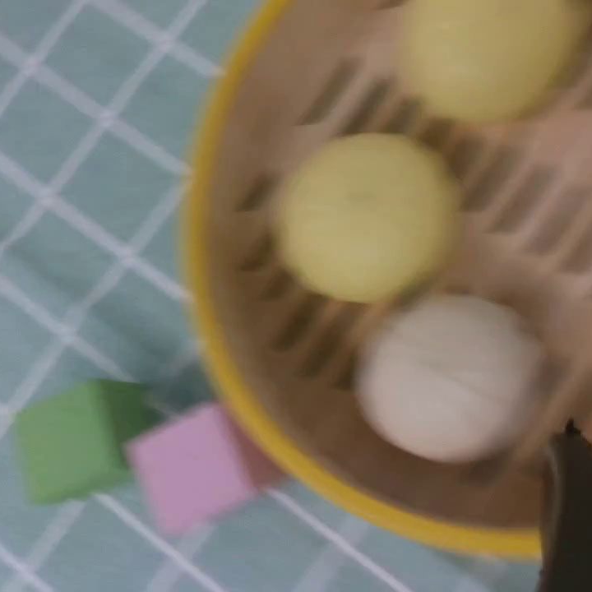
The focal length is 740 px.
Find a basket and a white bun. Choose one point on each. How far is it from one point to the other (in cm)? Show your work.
Basket: at (236, 395), depth ≈ 22.7 cm
White bun: at (448, 378), depth ≈ 21.3 cm
Gap across the image ≈ 6.4 cm
Depth gap = 22.7 − 21.3 = 1.4 cm
Distance = √(gap across the image² + depth gap²) = √(6.4² + 1.4²) = 6.6 cm
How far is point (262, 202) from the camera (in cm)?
26.9
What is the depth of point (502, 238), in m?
0.26
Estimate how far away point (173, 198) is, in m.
0.34
